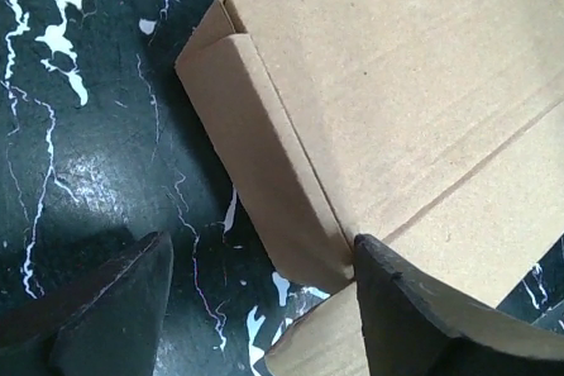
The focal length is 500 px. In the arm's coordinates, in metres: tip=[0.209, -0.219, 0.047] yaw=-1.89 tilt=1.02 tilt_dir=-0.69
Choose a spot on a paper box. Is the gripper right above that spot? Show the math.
Paper box: pixel (411, 85)
Going straight down, the gripper lands at: (207, 238)
Error right in the picture ≈ 0.049 m
Error up in the picture ≈ 0.053 m
Picture right, in the arm's axes = (cos(yaw), sin(yaw)) = (cos(-1.89), sin(-1.89)) = (-0.314, -0.949)
Picture up, in the arm's axes = (-sin(yaw), cos(yaw)) = (0.949, -0.314)
Move = error right × picture right + error up × picture up = 0.049 × (-0.314, -0.949) + 0.053 × (0.949, -0.314) = (0.035, -0.063) m
Goal = tip + move = (0.209, -0.219) + (0.035, -0.063) = (0.244, -0.282) m
Distance to move = √(0.035² + (-0.063)²) = 0.072 m
Lined up (within 0.02 m)? 0.072 ≥ 0.02, so no
